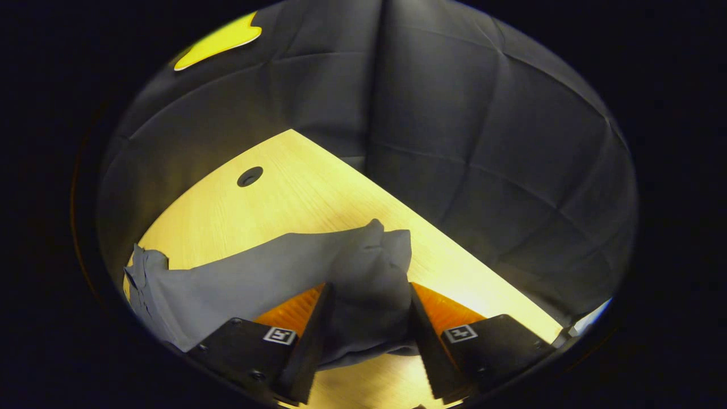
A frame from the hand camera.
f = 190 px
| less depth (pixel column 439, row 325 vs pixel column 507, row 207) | pixel column 439, row 325 |
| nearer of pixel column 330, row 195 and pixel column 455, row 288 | pixel column 455, row 288 |
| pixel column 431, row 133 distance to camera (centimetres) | 34.6 |
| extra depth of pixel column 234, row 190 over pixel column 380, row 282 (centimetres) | 11.1 |
